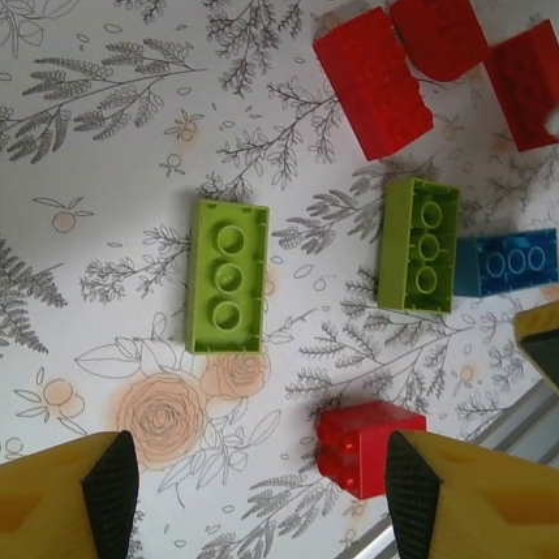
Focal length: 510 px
Quick check: is the green lego @ (228, 252) left or right of the hand in the frame?
left
In this image, should the gripper shift left or right to widen the gap between itself and the red lego @ (361, 56)?
left
Down or up: in the picture, where is the green brick @ (420, 209) compared with the red lego @ (361, 56)?
down
one word, left or right: which side of the green brick @ (420, 209) is the green lego @ (228, 252) on in the picture?
left
To place the green lego @ (228, 252) at the red lego @ (361, 56), would a person move it down or up in the picture?
up
